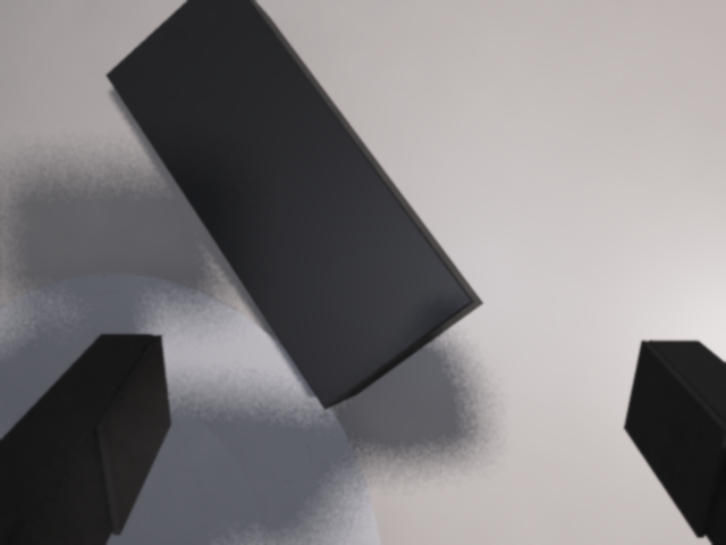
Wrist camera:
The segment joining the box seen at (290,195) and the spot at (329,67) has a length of 8.0 centimeters.
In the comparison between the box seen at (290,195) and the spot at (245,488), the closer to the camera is the box seen at (290,195).
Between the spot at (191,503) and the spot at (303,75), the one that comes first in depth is the spot at (303,75).
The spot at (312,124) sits 23.3 centimeters from the camera.
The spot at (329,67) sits 28.1 centimeters from the camera.
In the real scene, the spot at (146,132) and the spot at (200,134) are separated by 2.4 centimeters, point to point.
